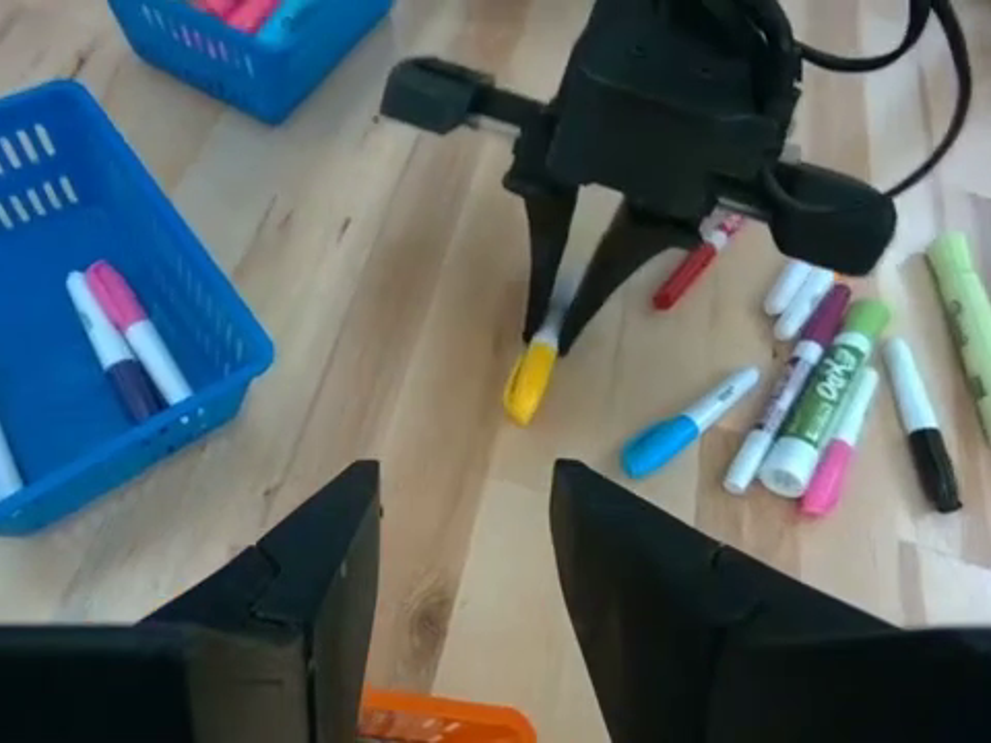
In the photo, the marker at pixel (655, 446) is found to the right of the gripper.
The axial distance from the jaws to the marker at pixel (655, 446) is 15 centimeters.
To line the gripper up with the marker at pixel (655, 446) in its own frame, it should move 9 centimeters to the right and 6 centimeters down.
